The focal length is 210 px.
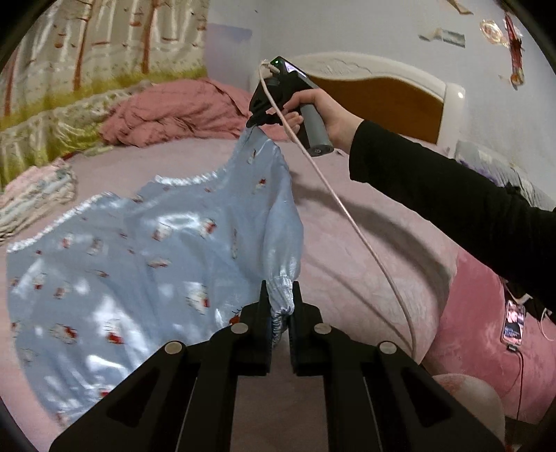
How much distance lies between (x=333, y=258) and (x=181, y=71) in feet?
4.669

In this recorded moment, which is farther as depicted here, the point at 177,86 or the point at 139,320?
the point at 177,86

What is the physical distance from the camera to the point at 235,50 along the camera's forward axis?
1.134 meters

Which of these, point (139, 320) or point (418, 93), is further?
point (418, 93)

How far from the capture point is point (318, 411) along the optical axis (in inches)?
4.40

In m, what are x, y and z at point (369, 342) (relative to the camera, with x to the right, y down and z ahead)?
(0.086, 0.102, 0.166)

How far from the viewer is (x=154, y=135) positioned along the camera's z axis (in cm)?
78.0

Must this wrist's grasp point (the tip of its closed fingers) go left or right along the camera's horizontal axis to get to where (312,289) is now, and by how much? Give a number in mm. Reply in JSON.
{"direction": "right", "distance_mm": 37}

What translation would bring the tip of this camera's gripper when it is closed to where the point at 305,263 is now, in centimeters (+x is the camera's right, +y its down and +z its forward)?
(3.3, 0.1, 11.5)

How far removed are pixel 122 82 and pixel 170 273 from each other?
1260 millimetres

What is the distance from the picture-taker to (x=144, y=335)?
13.3cm

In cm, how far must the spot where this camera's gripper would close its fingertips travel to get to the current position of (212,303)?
8.3

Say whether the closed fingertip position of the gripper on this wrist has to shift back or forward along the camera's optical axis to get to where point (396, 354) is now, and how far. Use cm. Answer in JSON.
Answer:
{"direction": "back", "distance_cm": 7.0}

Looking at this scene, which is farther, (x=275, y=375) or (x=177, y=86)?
(x=177, y=86)

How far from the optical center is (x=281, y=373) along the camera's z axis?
13.7 cm

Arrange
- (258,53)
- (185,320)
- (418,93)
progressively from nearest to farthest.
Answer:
(185,320)
(418,93)
(258,53)

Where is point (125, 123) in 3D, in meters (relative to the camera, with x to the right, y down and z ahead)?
(-0.687, -0.492, 0.696)

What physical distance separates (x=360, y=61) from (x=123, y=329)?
4.418 ft

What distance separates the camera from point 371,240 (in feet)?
0.970

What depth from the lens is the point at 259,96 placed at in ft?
1.048

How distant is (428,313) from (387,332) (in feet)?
0.224

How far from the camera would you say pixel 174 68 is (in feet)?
3.014

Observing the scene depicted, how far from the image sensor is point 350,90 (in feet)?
3.060

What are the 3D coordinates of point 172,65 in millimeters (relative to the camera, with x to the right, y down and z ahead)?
(-643, -1033, 899)

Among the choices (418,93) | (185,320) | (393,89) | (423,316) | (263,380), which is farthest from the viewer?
(393,89)

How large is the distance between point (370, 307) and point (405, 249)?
136mm

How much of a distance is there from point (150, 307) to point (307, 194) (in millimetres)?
330
